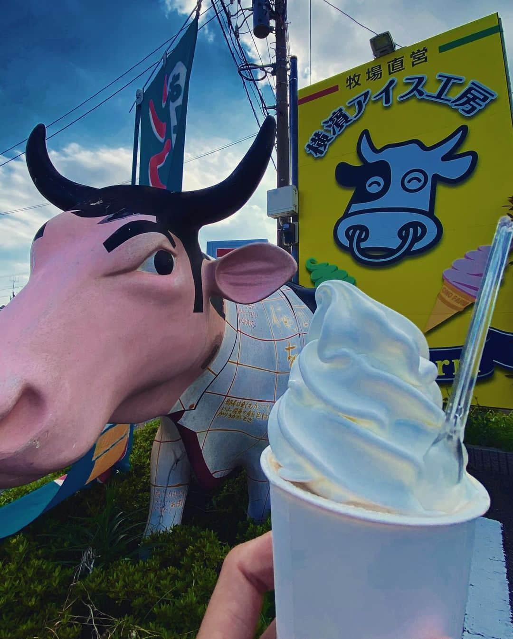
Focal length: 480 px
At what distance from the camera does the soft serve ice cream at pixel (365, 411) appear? 18.1 cm
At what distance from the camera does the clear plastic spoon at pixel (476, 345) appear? 17.7 cm
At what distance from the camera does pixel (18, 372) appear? 25.3 cm
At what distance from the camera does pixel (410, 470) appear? 16.9 cm
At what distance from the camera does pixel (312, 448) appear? 17.8 cm
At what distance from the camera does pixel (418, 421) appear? 18.1 cm
